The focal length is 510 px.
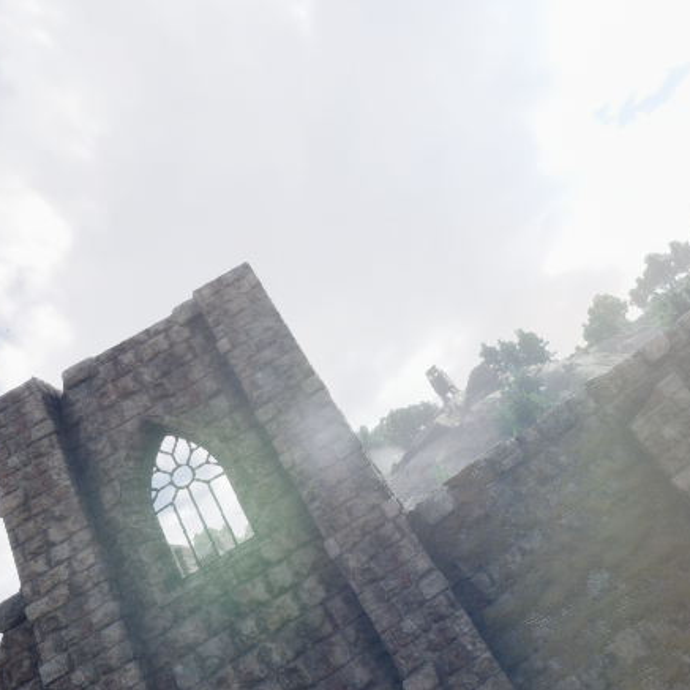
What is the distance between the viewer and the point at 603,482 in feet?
26.6

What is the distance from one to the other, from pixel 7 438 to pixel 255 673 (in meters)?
6.32

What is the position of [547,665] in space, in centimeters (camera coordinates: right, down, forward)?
(308, 490, 714)

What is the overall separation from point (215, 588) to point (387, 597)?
2915 mm

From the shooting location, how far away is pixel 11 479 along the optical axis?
950 centimetres

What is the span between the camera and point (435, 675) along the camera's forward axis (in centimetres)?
703

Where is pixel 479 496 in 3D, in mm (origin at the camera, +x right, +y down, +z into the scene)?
(2306, 2631, 8325)

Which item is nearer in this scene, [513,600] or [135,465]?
[513,600]

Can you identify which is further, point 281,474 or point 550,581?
point 281,474

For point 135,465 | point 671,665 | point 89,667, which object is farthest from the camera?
point 135,465

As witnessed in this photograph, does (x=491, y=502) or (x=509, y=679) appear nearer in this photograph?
(x=509, y=679)

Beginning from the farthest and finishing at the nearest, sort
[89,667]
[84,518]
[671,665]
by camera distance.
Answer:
1. [84,518]
2. [89,667]
3. [671,665]

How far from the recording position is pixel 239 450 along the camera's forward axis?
9362 mm

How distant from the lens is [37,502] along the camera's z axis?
9197 millimetres

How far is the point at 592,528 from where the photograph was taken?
308 inches

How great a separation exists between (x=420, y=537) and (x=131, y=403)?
6.09 meters

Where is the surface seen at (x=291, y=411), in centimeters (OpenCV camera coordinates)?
(-95, 125, 920)

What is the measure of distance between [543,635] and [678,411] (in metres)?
4.32

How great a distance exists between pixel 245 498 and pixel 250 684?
2892 mm

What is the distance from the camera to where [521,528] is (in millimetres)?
8005

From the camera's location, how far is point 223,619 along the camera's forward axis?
813 centimetres

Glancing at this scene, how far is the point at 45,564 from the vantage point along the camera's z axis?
868cm

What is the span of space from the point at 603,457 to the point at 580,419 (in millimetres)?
753
